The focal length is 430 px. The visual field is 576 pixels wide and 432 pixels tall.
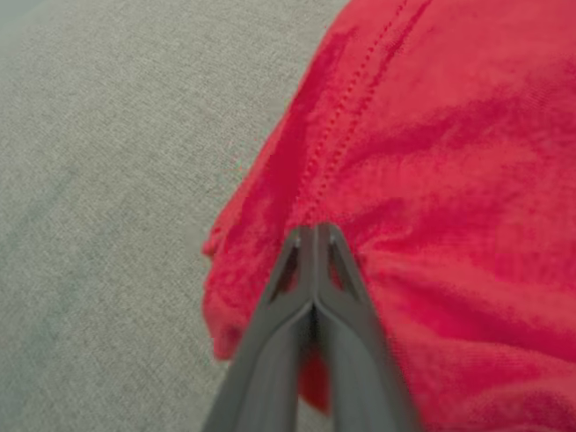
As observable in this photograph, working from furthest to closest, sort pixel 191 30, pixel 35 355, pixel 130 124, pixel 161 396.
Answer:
pixel 191 30
pixel 130 124
pixel 35 355
pixel 161 396

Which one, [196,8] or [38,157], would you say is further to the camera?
[196,8]

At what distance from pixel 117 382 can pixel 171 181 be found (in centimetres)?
8.5

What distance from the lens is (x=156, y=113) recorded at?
0.227m

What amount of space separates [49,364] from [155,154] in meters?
0.100

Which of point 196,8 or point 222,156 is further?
point 196,8

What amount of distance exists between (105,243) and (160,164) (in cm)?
4.3

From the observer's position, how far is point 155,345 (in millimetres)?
156

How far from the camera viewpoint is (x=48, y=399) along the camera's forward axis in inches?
6.31

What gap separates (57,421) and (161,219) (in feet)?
0.269

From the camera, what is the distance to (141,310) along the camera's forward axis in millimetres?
166

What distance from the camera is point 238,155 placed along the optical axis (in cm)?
19.1

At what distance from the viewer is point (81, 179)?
0.217 m

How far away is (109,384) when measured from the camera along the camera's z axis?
0.509 feet

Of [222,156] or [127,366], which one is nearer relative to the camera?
[127,366]

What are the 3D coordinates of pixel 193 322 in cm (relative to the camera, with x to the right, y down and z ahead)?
(-3.3, 3.8, 15.5)

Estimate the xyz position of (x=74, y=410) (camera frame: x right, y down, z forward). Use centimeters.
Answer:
(-7.5, 6.8, 15.5)

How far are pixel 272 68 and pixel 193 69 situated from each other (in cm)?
4.9

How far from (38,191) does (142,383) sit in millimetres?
128

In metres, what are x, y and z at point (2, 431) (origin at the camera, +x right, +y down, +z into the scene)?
(-0.104, 0.079, 0.159)

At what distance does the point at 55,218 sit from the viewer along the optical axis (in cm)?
20.8

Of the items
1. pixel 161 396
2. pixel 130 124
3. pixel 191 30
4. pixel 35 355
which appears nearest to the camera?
pixel 161 396

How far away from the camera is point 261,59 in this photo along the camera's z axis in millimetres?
228
